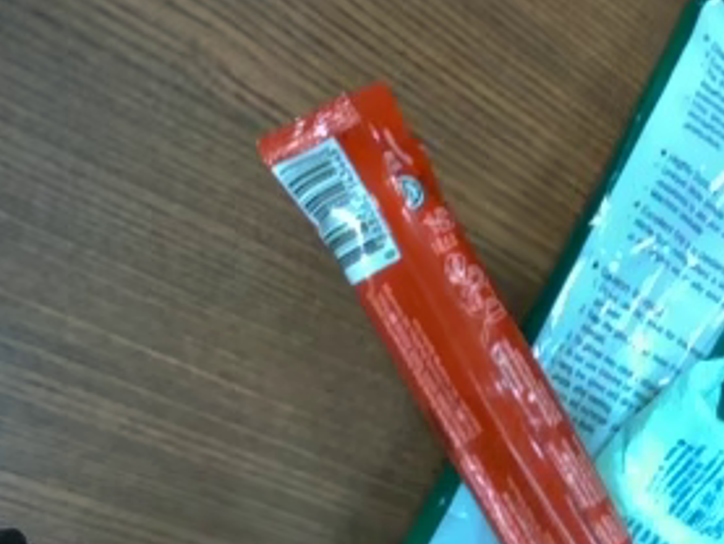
**Question:** Say the depth of pixel (477,490). Use cm. Number only.
**Answer:** 18.7

**Question:** How much distance lies between pixel (239,181) and pixel (11,388), point to point, in cm? Number only.
**Answer:** 6.4

**Question:** Camera-to-pixel (531,482) range, in cm? Number only.
**Answer:** 18.6

**Question:** I'd like the distance from the camera to pixel (11,388). Use cm. Number only.
**Answer:** 19.1

